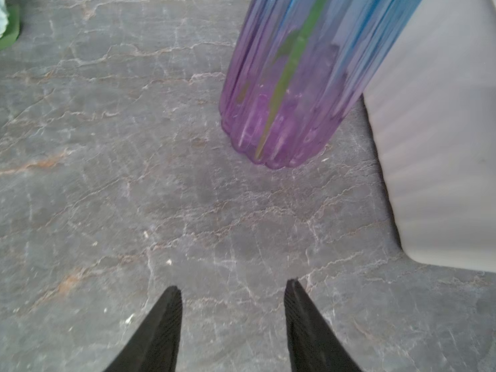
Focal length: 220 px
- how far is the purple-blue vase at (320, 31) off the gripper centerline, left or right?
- Laterally, the purple-blue vase lies away from the gripper tips by 1.8 inches right.
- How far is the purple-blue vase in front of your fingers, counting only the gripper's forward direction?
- Measured along the approach axis, the fingertips are short of the purple-blue vase by 2.9 inches.
